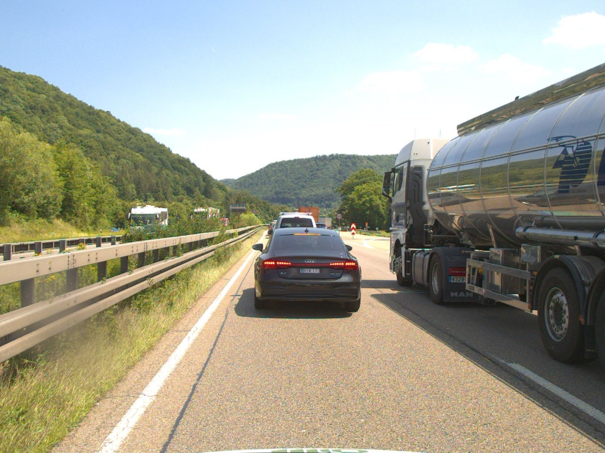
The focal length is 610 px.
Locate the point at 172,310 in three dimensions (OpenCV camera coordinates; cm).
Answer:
(-205, 126, 956)

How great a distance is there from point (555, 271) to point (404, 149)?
8.93m

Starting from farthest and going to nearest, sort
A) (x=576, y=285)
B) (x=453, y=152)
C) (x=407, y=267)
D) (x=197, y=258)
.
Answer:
(x=197, y=258)
(x=407, y=267)
(x=453, y=152)
(x=576, y=285)

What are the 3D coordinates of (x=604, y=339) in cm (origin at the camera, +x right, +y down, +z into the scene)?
(306, 109, 627)

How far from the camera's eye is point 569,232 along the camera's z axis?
730cm

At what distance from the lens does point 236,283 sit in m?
15.4

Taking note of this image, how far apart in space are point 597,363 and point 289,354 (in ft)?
10.8

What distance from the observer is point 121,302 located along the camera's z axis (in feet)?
31.3

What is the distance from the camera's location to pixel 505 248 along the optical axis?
33.1 feet

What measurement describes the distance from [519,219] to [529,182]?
905mm

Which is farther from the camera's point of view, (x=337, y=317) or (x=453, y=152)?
(x=453, y=152)

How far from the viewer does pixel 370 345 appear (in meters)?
7.86

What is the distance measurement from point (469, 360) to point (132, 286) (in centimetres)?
494

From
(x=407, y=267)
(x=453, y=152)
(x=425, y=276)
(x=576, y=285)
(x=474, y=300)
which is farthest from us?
(x=407, y=267)

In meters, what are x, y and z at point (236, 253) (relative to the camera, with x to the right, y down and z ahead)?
(-2.84, 1.13, 26.29)

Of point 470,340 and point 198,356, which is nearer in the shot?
point 198,356

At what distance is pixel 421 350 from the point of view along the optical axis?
7516mm

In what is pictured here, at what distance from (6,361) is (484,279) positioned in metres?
7.58

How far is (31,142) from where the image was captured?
2641 inches

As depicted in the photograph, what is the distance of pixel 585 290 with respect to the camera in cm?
656

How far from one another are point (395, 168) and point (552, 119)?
836 centimetres

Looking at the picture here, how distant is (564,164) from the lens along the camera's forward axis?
289 inches

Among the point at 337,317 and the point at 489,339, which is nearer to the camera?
the point at 489,339
